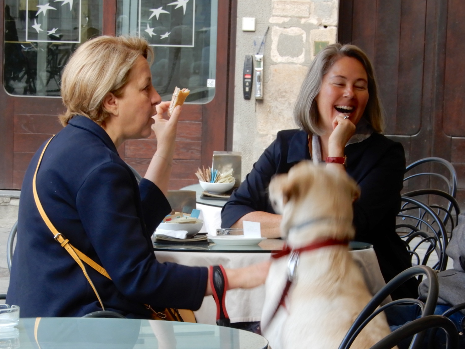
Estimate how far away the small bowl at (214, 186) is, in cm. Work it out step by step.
Endpoints: (198, 183), (234, 184)
Actual size ≈ 11.8 cm
Size in pixels = √((234 - 198)² + (184 - 183)²) = 36 px
Focal length ≈ 1950 px
Depth = focal length × actual size / size in pixels = 1950 × 11.8 / 36 = 639.2 cm
